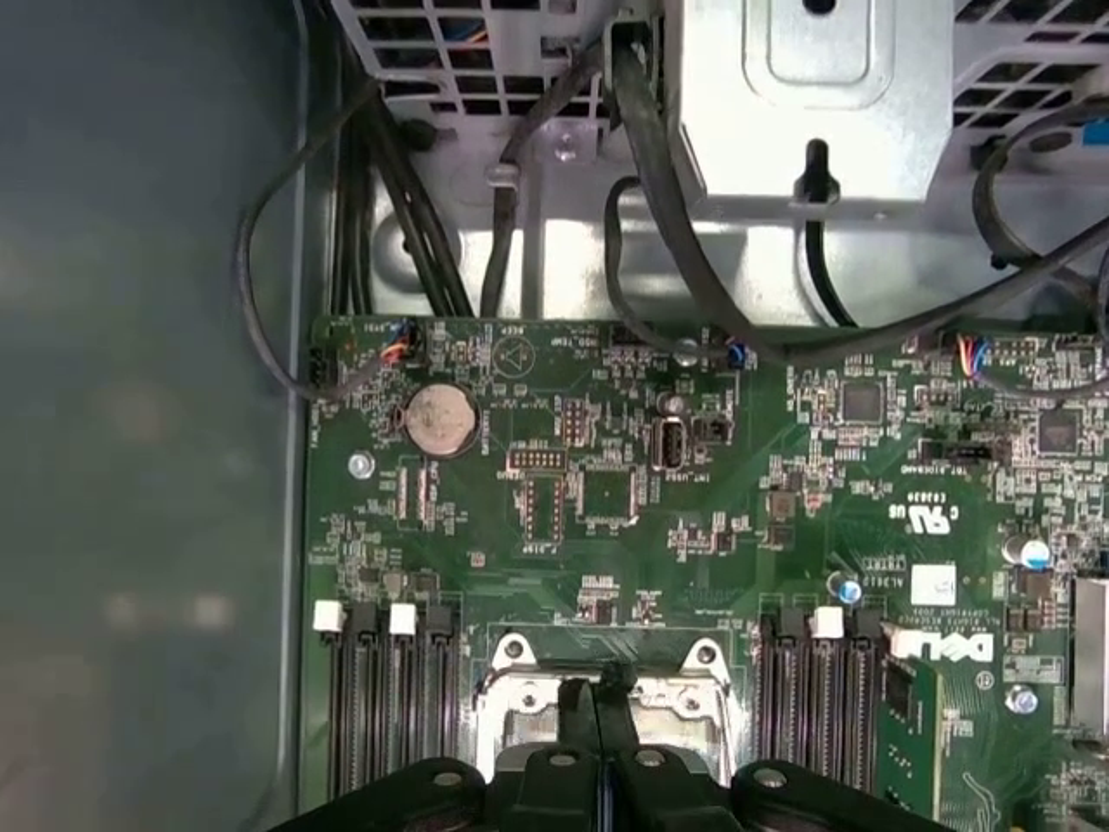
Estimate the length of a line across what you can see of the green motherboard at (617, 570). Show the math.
True span ≈ 22.9 cm
Edge pixels: (306, 558), (1097, 589)
Apparent span = √((1097 − 306)² + (589 − 558)²) = 792 px
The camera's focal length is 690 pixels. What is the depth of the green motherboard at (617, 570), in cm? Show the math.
Depth = focal length × true span ÷ apparent span = 690 × 22.9 ÷ 792 = 20.0 cm
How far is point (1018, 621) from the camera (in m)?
0.200
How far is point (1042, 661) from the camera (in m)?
0.201
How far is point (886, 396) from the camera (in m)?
0.203
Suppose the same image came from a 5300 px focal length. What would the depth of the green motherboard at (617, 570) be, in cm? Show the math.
Depth = focal length × true span ÷ apparent span = 5300 × 22.9 ÷ 792 = 153.2 cm
